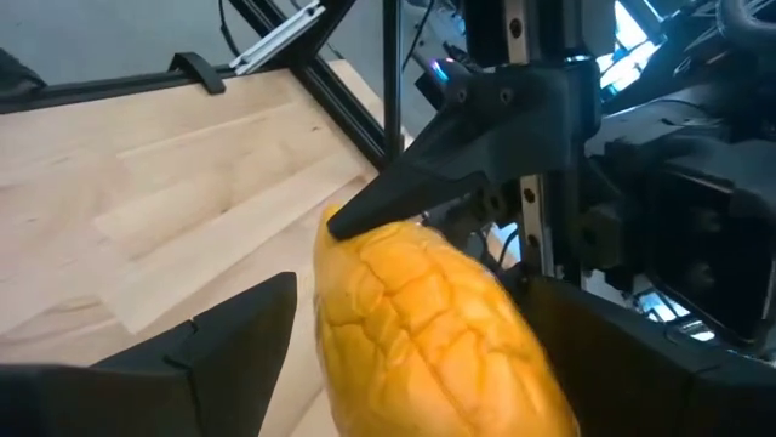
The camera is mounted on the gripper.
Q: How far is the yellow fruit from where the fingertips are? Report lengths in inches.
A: 1.3 inches
